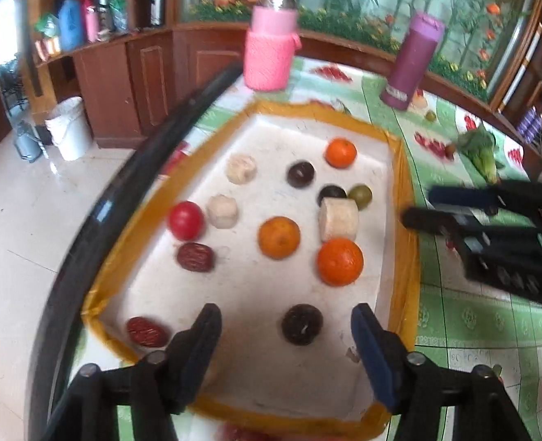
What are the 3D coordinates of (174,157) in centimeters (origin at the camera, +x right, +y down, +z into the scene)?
(-10.4, -6.9, 25.1)

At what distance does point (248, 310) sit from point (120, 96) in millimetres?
1446

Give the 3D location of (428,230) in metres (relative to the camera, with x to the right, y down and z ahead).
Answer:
(0.096, 0.005, 0.131)

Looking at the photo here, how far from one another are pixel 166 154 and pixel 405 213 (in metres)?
0.233

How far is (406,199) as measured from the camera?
19.5 centimetres

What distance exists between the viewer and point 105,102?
1.111 metres

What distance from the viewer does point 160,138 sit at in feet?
0.863

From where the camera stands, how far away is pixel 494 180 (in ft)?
1.046

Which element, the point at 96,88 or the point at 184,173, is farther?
the point at 96,88

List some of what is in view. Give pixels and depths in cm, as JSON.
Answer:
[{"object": "red tomato", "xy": [185, 220], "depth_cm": 17.1}, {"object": "pink knitted bottle", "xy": [271, 57], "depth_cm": 32.3}, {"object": "purple bottle", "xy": [412, 63], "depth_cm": 34.1}]

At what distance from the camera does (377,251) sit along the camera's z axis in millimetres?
205

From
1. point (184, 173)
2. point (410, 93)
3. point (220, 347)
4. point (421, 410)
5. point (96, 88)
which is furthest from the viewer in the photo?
point (96, 88)

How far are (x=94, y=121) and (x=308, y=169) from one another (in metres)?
1.636

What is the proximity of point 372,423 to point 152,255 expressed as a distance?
0.612 feet

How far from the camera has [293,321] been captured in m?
0.147

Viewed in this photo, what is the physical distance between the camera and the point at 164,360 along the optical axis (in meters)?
0.069

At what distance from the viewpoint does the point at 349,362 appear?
0.478 feet

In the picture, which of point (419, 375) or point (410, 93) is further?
point (410, 93)
